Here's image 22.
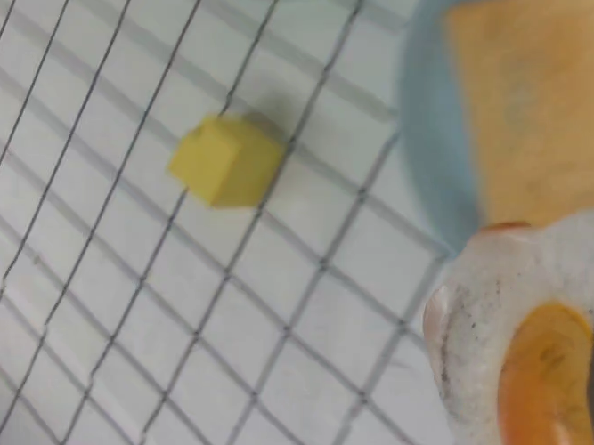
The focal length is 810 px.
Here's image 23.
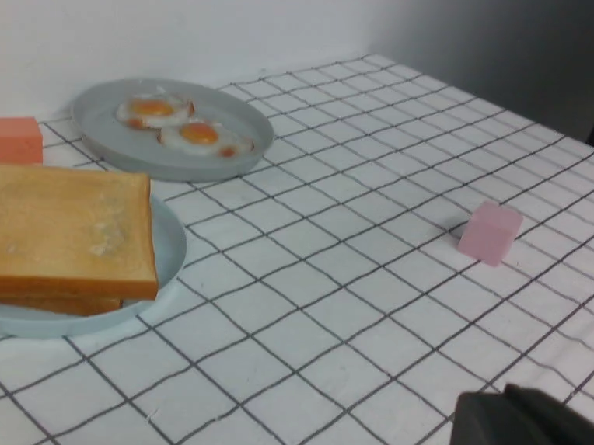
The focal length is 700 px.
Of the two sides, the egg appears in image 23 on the left.
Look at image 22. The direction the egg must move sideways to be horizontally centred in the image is left.
